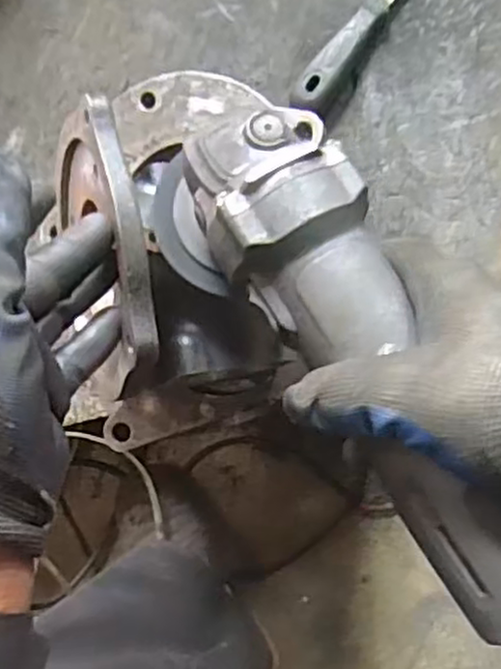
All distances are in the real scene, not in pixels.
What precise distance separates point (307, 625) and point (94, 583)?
268mm

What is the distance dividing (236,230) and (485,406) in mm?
126

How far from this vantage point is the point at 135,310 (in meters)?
0.356

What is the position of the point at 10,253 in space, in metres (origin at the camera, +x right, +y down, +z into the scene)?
(-0.083, -0.026, 0.261)

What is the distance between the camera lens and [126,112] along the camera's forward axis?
1.659 feet

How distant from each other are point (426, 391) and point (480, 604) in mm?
92

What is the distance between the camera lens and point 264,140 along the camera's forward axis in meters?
0.337

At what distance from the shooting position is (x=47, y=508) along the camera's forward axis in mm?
272

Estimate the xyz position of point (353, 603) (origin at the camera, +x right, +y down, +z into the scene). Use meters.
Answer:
(0.110, 0.288, 0.717)

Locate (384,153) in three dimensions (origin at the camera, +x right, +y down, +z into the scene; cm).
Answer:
(11.5, -14.9, 61.2)

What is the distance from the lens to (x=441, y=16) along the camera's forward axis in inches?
24.25

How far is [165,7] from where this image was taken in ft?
2.214

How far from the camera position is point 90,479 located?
80.1cm

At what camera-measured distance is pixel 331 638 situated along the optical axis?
2.350 feet

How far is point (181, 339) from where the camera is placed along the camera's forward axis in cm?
40.1

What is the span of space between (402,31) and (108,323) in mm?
406

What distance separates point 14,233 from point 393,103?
0.437 meters

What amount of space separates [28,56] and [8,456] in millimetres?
568
